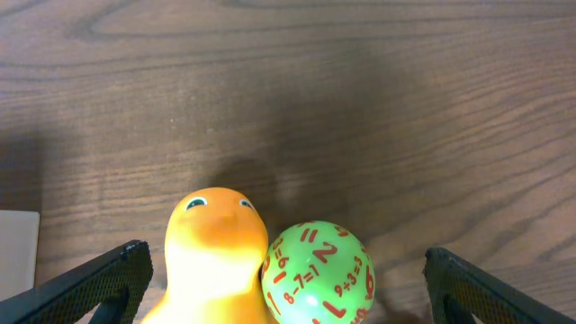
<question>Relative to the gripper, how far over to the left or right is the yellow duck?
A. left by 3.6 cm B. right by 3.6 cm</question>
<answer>A</answer>
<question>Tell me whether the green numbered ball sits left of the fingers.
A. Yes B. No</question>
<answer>B</answer>
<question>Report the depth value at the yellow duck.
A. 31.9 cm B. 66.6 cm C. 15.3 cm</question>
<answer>C</answer>
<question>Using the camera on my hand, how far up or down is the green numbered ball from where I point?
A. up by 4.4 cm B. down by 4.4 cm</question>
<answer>B</answer>
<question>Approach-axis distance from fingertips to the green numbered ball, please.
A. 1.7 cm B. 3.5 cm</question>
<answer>B</answer>
